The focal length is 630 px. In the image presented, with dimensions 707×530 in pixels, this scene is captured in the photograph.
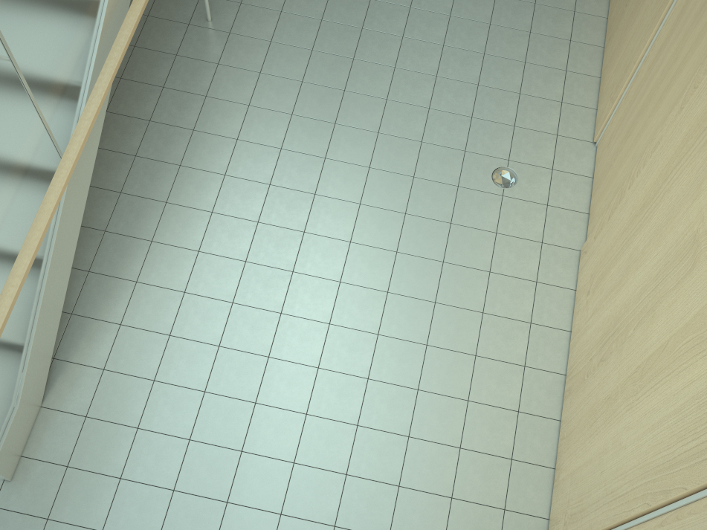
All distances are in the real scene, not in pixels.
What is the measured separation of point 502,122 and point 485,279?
1370mm

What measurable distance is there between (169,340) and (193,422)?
0.59 m

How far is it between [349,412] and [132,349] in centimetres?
142

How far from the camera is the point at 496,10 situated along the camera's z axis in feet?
19.2

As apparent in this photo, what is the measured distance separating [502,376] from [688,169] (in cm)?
153

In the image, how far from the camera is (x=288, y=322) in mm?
4151

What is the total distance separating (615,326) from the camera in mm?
3435

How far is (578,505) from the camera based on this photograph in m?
3.13

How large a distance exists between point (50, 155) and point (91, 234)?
0.84 metres

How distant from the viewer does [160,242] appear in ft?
14.6

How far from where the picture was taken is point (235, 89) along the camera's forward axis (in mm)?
5220

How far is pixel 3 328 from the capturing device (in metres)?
3.10

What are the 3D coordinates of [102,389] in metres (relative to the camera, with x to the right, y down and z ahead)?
(-1.54, 0.74, 3.82)

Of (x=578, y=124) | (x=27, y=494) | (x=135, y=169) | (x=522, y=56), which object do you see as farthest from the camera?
(x=522, y=56)

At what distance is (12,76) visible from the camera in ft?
10.9

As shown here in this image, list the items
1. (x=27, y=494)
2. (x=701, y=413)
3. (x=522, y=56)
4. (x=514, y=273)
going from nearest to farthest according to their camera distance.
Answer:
1. (x=701, y=413)
2. (x=27, y=494)
3. (x=514, y=273)
4. (x=522, y=56)

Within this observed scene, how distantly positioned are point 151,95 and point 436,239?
2351 mm

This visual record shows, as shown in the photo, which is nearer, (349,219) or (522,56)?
(349,219)

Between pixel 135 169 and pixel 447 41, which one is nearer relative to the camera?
pixel 135 169

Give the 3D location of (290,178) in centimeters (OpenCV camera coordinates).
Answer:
(-44, -58, 480)

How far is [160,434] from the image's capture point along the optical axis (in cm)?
367

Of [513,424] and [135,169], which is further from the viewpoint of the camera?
[135,169]

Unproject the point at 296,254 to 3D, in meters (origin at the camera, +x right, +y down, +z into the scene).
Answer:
(-0.38, -0.06, 4.45)
